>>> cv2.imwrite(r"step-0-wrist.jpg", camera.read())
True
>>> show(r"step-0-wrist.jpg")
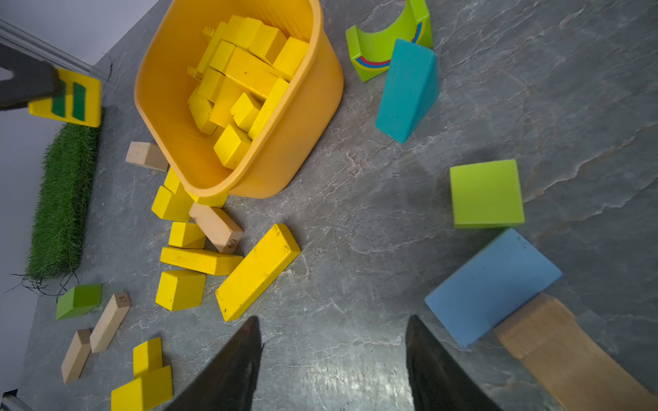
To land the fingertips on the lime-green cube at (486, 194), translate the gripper 7.8cm right, 3.8cm up and 4.5cm forward.
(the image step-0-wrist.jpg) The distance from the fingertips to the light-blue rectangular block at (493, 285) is 8.9cm.
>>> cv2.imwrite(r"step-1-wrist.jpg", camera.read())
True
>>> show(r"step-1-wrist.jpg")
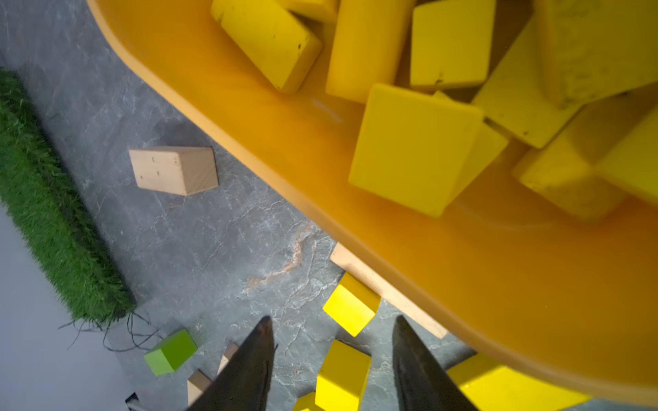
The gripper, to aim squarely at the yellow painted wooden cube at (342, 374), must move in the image down.
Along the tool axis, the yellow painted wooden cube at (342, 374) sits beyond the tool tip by 2.8cm.
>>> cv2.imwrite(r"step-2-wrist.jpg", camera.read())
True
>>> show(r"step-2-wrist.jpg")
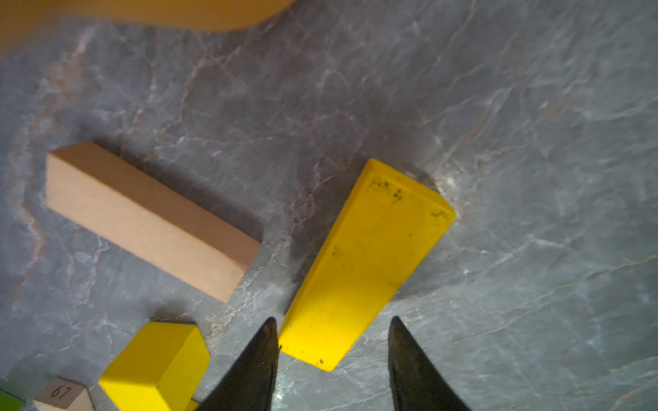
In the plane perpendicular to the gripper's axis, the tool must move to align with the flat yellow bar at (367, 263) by 1.2cm right and 3.3cm up.
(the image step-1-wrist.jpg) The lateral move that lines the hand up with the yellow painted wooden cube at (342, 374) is 0.7cm right.
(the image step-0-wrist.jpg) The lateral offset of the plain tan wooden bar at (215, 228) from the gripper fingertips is 11.7cm left.
